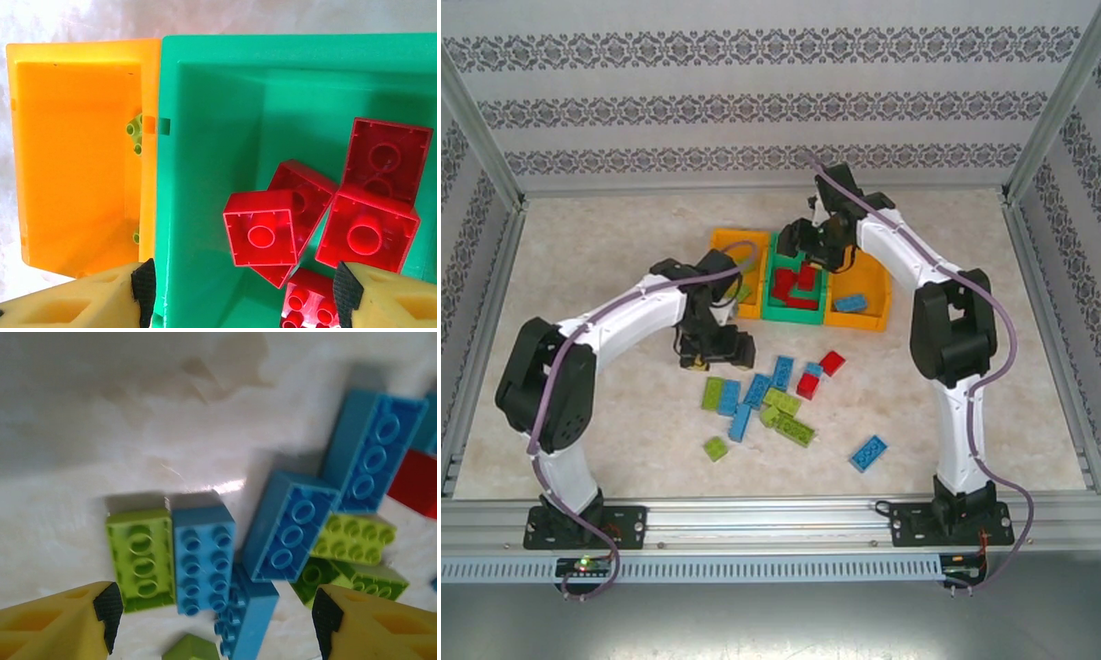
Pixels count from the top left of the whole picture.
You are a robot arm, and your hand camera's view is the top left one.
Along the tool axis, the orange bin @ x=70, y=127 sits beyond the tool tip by 0.13 metres.
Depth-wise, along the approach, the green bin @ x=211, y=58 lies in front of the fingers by 0.04 metres.
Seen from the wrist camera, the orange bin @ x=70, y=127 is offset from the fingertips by 0.12 metres to the left.
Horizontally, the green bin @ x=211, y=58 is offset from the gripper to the left.
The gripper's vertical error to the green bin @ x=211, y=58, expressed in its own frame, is 0.06 metres up.
